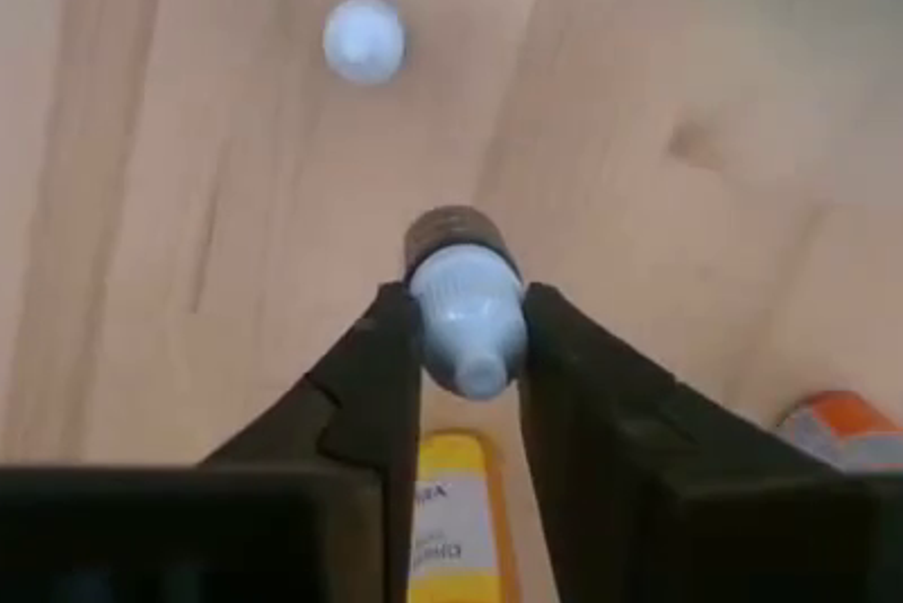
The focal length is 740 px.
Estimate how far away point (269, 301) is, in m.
0.21
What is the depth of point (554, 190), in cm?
19.9
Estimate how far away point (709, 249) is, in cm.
20.3
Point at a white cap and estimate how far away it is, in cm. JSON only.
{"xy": [364, 37], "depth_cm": 15.4}
